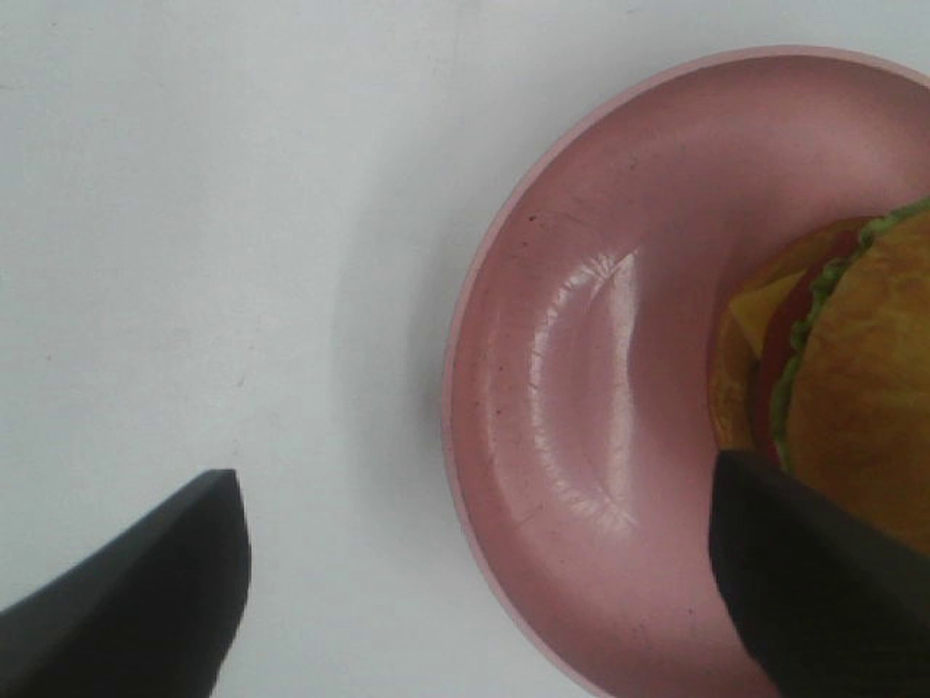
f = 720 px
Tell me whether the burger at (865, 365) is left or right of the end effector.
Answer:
right
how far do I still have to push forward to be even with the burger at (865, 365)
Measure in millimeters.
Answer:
49
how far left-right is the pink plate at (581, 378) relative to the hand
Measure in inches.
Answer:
1.6 to the right
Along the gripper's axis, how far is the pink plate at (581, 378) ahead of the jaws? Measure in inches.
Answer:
4.5
